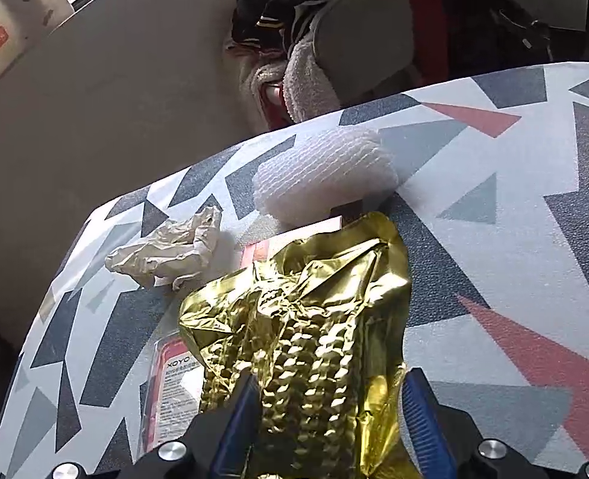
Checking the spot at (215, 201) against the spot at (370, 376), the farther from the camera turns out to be the spot at (215, 201).
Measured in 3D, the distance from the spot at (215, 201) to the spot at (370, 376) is 38 cm.
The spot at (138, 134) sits 117 cm from the camera.
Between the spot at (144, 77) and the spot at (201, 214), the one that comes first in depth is the spot at (201, 214).
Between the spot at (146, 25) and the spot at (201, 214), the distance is 99 cm.
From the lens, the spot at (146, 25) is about 99 cm away.
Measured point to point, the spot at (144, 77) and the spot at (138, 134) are 20 cm apart.
